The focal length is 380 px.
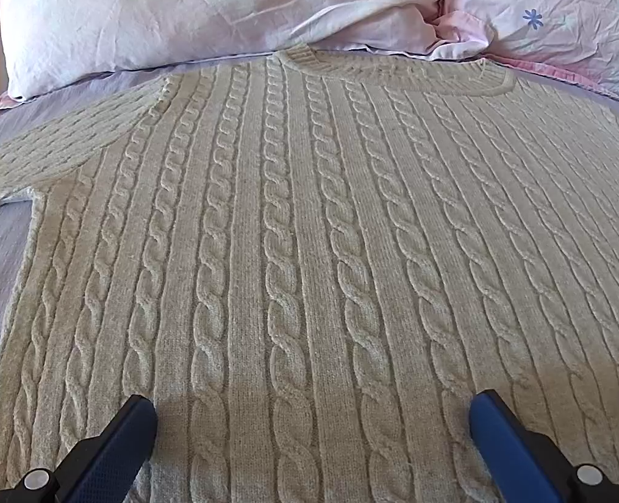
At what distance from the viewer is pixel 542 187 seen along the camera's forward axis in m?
0.188

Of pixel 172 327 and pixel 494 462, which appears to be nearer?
pixel 494 462

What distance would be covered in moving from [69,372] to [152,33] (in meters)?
0.340

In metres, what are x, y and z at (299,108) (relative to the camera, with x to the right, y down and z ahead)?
(-0.007, -0.097, 0.242)

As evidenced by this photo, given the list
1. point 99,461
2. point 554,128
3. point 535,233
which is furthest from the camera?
point 554,128

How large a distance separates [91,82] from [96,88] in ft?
0.085

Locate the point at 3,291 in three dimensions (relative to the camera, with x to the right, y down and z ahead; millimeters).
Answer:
(-161, 16, 148)

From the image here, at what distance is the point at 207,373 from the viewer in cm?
11.8

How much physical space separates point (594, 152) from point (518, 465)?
0.895ft

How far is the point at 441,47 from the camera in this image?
349 mm

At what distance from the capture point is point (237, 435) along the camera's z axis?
10.3 cm

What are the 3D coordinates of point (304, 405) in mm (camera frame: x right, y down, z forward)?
(-2, 47, 109)

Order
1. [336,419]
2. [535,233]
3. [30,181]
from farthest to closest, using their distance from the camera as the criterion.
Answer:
[30,181] > [535,233] > [336,419]

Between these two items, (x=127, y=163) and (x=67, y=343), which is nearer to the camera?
(x=67, y=343)

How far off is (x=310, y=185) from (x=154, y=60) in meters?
0.284

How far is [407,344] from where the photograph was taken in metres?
0.123

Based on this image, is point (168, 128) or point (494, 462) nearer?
point (494, 462)

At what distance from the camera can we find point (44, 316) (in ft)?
0.425

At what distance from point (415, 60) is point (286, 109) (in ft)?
0.593

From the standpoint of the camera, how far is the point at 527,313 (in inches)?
5.12

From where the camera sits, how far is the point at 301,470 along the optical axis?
9.6 cm

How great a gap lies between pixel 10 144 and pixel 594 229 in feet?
1.507

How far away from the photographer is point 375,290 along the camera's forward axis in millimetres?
139
